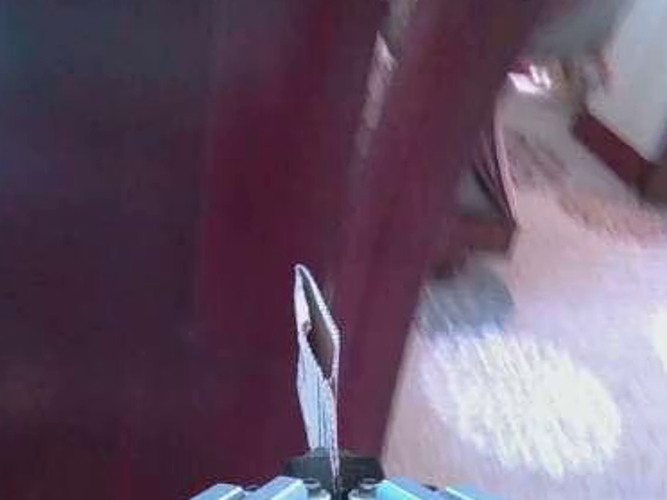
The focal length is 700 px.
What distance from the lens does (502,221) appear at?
4.126 ft

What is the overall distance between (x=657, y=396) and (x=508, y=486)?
1.227 feet

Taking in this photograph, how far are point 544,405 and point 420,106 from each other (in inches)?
29.01

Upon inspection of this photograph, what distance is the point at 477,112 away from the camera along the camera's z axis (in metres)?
0.445

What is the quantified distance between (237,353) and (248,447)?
95mm

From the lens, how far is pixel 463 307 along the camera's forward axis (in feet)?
4.074

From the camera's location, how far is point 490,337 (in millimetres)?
1175

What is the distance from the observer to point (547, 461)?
37.30 inches

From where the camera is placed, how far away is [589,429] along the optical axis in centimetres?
102.2

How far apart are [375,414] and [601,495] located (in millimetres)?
498

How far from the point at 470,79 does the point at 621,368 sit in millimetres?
894

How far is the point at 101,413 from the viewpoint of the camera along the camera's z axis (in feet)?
1.902

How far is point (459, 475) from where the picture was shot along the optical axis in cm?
89.8

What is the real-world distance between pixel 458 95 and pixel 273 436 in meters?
0.315

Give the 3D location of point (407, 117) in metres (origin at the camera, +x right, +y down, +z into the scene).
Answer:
(0.046, -0.081, 0.446)

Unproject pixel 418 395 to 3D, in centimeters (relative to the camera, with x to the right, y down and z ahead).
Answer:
(12.3, 21.3, 101.7)

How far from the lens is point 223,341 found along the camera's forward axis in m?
0.539

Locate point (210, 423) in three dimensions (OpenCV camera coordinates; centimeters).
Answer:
(-10.2, 14.4, 56.8)
